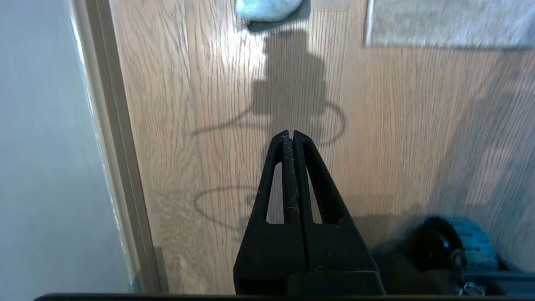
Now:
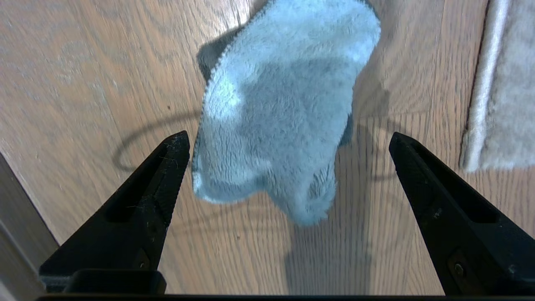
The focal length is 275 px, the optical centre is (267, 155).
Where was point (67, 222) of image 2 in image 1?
[139, 66]
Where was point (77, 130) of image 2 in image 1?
out of view
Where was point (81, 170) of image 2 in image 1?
[159, 28]
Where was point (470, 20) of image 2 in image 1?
out of view
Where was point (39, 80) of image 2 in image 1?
out of view
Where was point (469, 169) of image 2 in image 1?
[368, 46]
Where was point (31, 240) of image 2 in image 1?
[118, 70]
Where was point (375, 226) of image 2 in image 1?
[321, 84]
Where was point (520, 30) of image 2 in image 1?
out of view
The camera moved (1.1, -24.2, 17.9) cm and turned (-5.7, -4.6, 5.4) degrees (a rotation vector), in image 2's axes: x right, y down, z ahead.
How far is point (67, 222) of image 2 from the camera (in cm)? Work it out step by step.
Match in image 1: (139, 66)
Lens distortion: small
Corrected for the turn = (139, 66) rotated by (5.7, 4.6, -5.4) degrees = (152, 50)
Disparity in y = 50 - 222 = -172 px
Pixels from centre = 50 - 155 = -105 px
Depth = (focal length * move down - pixels from centre * move ahead) / disparity = (275 * (-24.2) - (-105) * 17.9) / (-172) = (-6655 - (-1879.5)) / (-172) = -4775.5 / (-172) = 27.8 cm
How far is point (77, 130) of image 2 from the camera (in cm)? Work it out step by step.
Match in image 1: out of view, so can't triangulate
Depth ~ 22.6 cm
